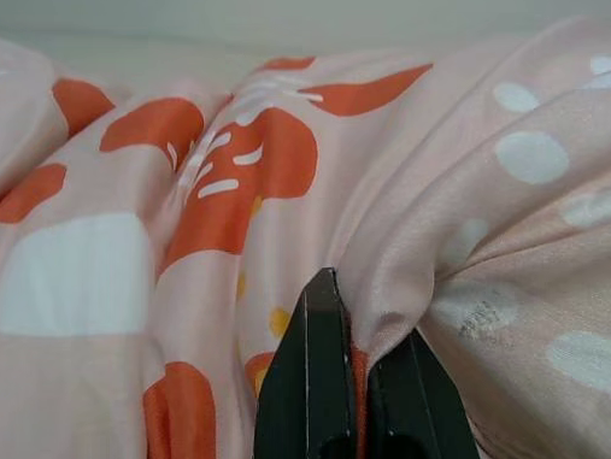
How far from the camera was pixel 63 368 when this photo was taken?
11.0cm

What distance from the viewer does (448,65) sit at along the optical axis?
0.14m

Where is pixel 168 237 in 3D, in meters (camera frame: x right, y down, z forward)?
(-0.040, 0.002, 0.141)

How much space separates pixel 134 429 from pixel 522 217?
0.09 meters

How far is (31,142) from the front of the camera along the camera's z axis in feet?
0.55

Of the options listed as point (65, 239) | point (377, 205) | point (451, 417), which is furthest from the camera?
point (65, 239)

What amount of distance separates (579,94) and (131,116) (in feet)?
0.46

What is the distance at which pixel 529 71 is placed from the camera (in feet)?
0.38

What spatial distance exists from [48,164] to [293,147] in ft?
0.27

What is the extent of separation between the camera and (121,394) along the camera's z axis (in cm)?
10.6

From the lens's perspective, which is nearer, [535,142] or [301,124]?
[535,142]

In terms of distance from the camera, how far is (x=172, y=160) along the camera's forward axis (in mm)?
161

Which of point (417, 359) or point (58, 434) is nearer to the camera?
point (417, 359)

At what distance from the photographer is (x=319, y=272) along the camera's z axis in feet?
0.30

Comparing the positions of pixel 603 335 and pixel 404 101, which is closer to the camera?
pixel 603 335

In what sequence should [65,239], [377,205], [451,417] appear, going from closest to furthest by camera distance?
[451,417], [377,205], [65,239]

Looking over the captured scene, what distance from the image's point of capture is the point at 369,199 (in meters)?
0.11

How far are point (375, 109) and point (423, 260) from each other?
70mm

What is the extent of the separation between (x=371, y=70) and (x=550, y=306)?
10.7 centimetres

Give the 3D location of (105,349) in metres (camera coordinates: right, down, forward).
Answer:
(-0.046, 0.028, 0.113)

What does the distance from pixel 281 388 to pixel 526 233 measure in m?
0.05

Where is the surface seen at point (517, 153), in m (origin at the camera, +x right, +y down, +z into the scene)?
(0.039, -0.014, 0.090)

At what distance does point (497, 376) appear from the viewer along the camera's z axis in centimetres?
9.0
